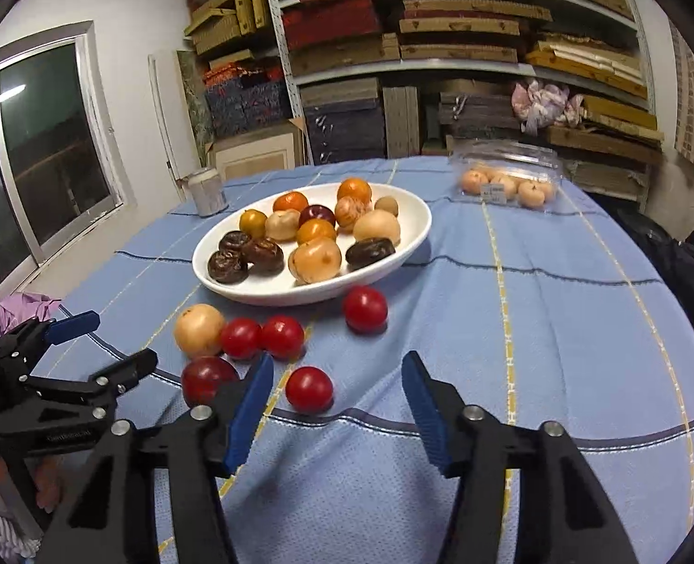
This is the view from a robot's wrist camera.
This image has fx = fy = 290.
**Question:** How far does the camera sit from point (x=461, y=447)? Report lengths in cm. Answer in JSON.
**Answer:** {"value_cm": 6.4}

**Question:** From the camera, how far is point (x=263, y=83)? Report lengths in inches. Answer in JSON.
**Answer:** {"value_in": 49.9}

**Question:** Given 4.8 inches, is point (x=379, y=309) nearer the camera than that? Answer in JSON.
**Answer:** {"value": false}

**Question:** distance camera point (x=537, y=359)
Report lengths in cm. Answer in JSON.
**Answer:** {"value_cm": 15.9}

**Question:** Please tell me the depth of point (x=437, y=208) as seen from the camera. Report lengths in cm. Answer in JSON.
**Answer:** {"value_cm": 36.4}

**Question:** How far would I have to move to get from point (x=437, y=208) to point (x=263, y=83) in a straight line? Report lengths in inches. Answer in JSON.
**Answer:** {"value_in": 58.2}

